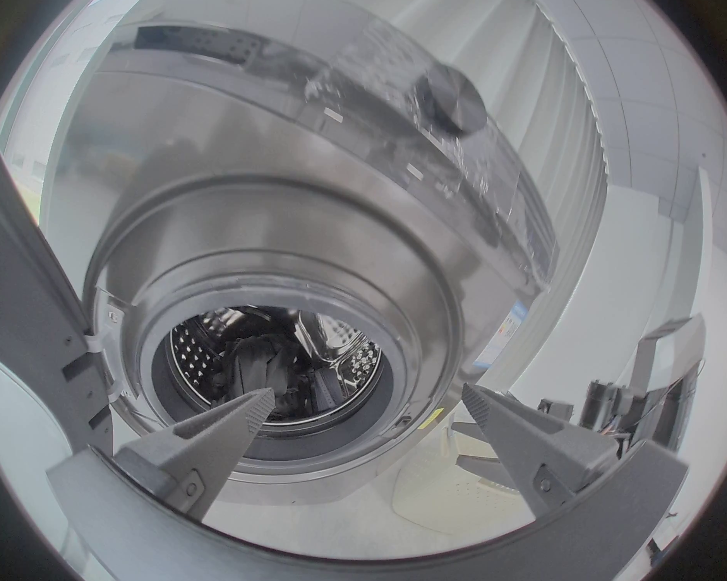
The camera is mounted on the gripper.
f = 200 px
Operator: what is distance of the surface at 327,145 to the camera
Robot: 10.4 cm
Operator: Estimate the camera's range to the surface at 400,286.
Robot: 17.0 cm
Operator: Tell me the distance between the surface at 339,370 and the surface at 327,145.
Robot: 56.1 cm
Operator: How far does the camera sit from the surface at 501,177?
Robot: 14.6 cm
